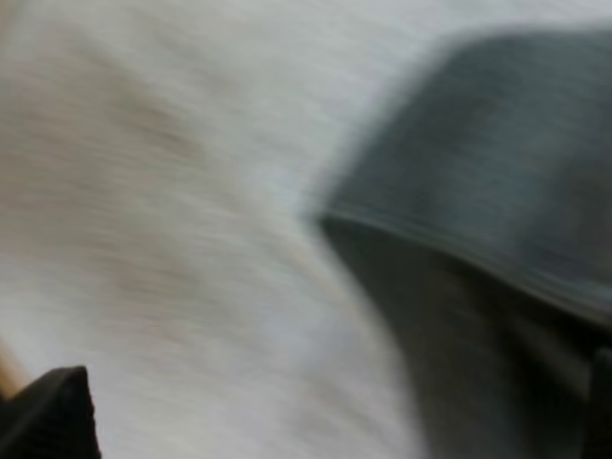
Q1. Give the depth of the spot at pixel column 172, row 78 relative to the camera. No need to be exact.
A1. About 39 centimetres

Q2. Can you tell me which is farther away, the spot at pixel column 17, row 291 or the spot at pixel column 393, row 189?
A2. The spot at pixel column 17, row 291

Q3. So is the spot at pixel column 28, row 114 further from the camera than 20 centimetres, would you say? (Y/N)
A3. Y

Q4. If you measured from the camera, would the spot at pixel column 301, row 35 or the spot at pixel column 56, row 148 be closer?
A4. The spot at pixel column 301, row 35

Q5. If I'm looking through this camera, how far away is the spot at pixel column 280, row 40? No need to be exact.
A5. About 36 centimetres

